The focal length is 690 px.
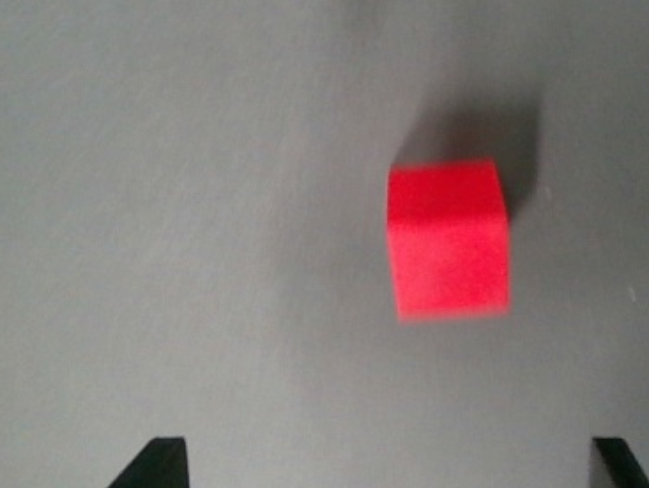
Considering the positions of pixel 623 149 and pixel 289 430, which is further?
pixel 289 430

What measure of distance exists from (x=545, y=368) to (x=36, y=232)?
0.191m

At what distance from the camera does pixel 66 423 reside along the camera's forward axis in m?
0.302

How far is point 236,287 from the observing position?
0.252m

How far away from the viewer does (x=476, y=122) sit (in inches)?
8.16

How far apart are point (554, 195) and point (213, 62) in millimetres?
115

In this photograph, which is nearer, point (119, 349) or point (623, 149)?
point (623, 149)

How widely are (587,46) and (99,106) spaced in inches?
5.83

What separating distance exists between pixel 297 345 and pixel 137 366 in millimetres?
64

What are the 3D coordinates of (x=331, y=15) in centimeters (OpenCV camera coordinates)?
(0.2, -6.5, 19.4)

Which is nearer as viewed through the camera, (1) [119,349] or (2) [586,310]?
(2) [586,310]

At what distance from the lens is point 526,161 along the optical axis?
8.37 inches

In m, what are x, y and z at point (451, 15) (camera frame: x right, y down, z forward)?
(0.036, -0.065, 0.190)

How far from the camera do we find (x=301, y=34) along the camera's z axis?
0.651 feet

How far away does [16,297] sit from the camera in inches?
10.45

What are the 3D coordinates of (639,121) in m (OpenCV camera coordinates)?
(0.097, -0.038, 0.200)

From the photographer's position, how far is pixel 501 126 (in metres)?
0.207

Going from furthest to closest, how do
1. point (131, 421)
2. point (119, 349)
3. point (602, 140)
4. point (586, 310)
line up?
point (131, 421) > point (119, 349) > point (586, 310) > point (602, 140)

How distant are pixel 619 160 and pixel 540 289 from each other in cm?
5.6

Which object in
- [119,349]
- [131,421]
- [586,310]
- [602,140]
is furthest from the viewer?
[131,421]

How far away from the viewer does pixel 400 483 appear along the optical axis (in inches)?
12.03

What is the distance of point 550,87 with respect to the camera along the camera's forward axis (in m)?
0.198
